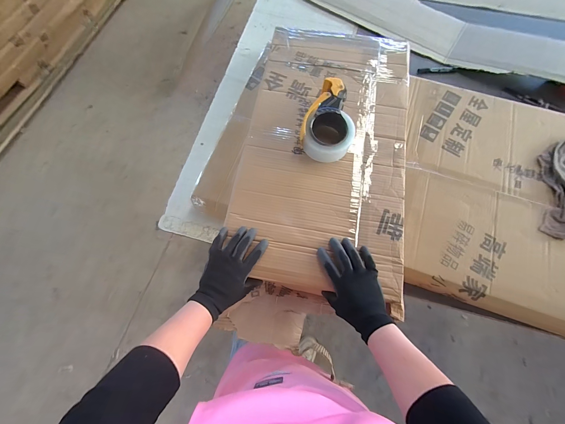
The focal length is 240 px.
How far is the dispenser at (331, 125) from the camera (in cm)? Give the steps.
Edges: (344, 85), (306, 155)
Physical size parallel to the image plane ≈ 17.6 cm
Size in pixels = sqrt((344 - 306)^2 + (155 - 85)^2) = 80 px
Depth = focal length * physical size / size in pixels = 240 * 17.6 / 80 = 52.8 cm
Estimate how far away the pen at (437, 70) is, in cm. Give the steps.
Edges: (417, 70), (457, 69)
Physical size parallel to the image plane ≈ 13.0 cm
Size in pixels = sqrt((457 - 417)^2 + (70 - 69)^2) = 40 px
Depth = focal length * physical size / size in pixels = 240 * 13.0 / 40 = 78.0 cm
